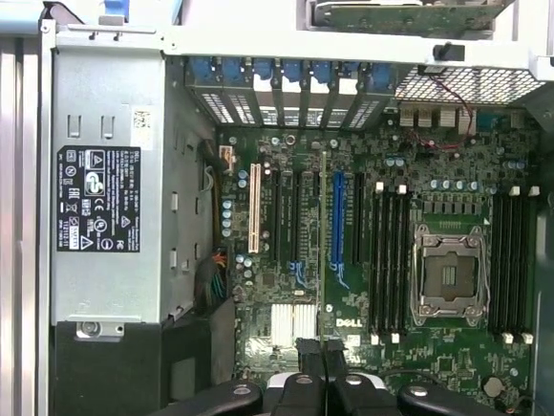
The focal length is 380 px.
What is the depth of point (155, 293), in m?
0.23
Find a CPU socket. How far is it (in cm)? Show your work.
Position in the image: (449, 268)
Opposite edges: (449, 235), (449, 317)
Size in the image = 317 - 235 = 82 px
Real size ≈ 8.2 cm
Distance = focal length · real size / size in the image = 380 · 8.2 / 82 = 38.0 cm
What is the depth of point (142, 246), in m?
0.23
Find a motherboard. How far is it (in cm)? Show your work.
Position in the image: (372, 239)
Opposite edges: (227, 257), (532, 257)
Size in the image = 532 - 227 = 305 px
Real size ≈ 30.9 cm
Distance = focal length · real size / size in the image = 380 · 30.9 / 305 = 38.5 cm
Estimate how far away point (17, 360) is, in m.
0.39
